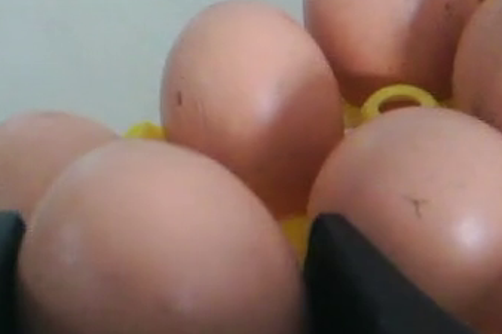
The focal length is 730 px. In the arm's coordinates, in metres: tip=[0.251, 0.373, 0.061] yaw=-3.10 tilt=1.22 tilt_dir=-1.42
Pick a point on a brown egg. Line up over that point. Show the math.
Brown egg: at (162, 302)
Where the gripper would land: (169, 266)
Error right in the image ≈ 0.005 m
Error up in the image ≈ -0.021 m
Image right, in the arm's axes = (cos(yaw), sin(yaw)) = (cos(-3.10), sin(-3.10)) = (-0.999, -0.042)
Image up, in the arm's axes = (-sin(yaw), cos(yaw)) = (0.042, -0.999)
Move = error right × image right + error up × image up = 0.005 × (-0.999, -0.042) + (-0.021) × (0.042, -0.999) = (-0.006, 0.021) m
Goal = tip + move = (0.251, 0.373) + (-0.006, 0.021) = (0.245, 0.394) m
Length of the move = √((-0.006)² + 0.021²) = 0.022 m
Already lined up (within 0.02 m)? 0.022 ≥ 0.02, so no
